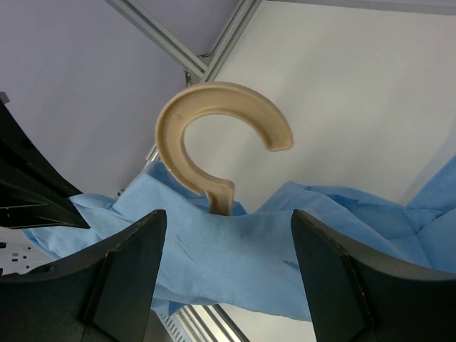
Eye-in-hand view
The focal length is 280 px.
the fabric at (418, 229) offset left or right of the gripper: Right by 29 cm
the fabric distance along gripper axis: 12 cm
